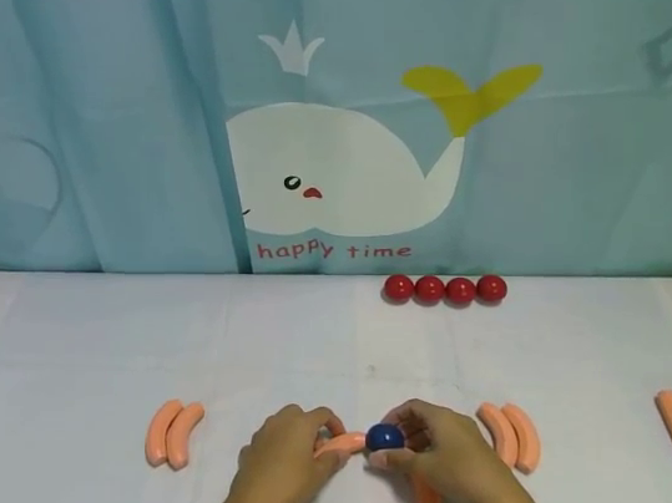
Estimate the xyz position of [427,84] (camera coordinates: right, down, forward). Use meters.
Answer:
(0.079, -0.160, 0.511)

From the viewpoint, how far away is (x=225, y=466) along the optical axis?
1.844 feet

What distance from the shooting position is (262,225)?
66.4 centimetres

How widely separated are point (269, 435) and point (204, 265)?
292 mm

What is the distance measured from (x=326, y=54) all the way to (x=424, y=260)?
34.1 cm

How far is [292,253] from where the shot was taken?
715mm

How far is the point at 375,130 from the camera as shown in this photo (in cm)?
54.3

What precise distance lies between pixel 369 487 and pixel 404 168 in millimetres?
330

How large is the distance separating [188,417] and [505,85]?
0.453 metres

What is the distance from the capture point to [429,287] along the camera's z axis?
27.88 inches

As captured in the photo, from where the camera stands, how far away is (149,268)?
29.03 inches

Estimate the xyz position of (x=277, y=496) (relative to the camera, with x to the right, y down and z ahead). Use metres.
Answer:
(-0.045, 0.201, 0.453)

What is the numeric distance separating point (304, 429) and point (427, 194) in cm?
29.0

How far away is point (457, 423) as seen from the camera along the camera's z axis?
0.520m

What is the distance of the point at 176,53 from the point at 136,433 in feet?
1.310

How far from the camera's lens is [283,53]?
18.48 inches

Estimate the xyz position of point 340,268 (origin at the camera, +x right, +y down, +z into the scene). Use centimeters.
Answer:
(0.4, 2.2, 74.3)

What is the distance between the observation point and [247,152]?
56.4 centimetres
